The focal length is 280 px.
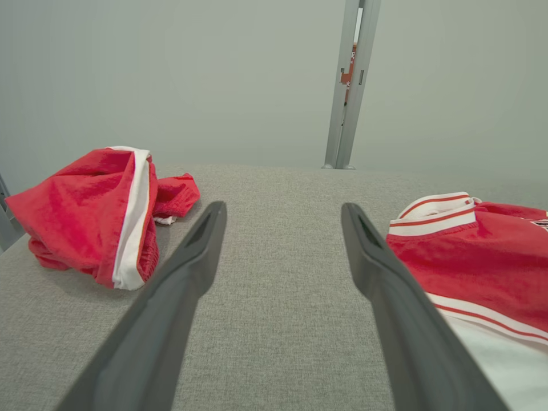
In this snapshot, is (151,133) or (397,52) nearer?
(397,52)

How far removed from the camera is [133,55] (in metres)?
0.65

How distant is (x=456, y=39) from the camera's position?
642 mm

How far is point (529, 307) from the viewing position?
0.21 m

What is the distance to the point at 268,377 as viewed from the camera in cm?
19.3

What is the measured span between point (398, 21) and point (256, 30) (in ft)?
1.09

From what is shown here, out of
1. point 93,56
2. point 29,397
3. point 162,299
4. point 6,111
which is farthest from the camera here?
point 6,111

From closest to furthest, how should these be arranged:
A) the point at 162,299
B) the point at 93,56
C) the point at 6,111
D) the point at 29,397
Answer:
1. the point at 162,299
2. the point at 29,397
3. the point at 93,56
4. the point at 6,111

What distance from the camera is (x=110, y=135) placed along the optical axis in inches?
29.58

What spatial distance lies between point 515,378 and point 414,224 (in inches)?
5.34

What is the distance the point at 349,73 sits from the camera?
0.69 metres

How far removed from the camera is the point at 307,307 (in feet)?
0.77

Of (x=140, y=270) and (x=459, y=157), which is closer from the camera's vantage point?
(x=140, y=270)

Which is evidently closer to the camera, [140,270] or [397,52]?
[140,270]

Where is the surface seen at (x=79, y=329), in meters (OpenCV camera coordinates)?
(-0.152, 0.097, 0.215)

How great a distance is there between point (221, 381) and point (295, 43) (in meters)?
0.69

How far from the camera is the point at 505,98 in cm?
71.5

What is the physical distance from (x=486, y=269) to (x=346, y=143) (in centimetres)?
59.3

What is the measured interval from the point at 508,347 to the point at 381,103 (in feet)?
2.14

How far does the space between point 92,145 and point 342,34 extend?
71.8 centimetres

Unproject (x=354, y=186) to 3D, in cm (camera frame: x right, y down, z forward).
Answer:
(12.1, -2.8, 41.5)

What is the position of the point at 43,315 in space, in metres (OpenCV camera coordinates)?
(-0.188, 0.091, 0.223)

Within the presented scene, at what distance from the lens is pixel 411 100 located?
2.357ft
